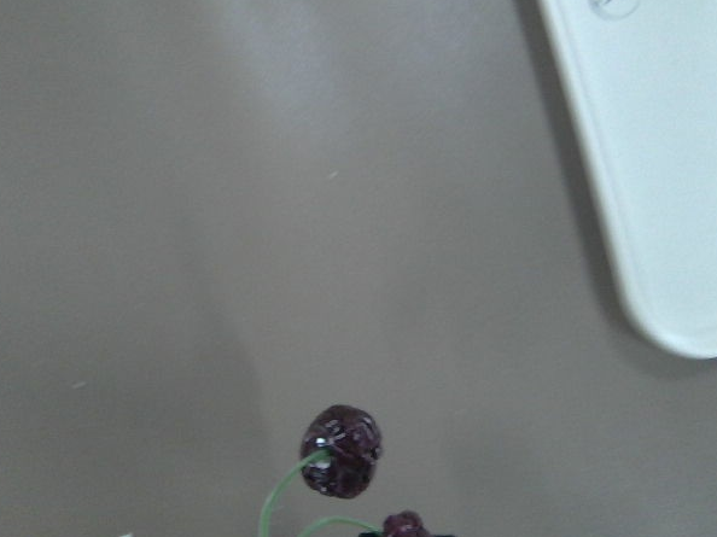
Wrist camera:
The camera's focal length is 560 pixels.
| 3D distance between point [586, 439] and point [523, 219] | 9.2 centimeters |
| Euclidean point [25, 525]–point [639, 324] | 24.4 centimeters |
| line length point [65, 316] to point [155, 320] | 3.3 centimeters |
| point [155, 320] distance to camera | 21.4 centimeters |
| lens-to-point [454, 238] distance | 22.8 centimeters |
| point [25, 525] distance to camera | 20.0 centimeters |
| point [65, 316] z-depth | 21.2 centimeters |
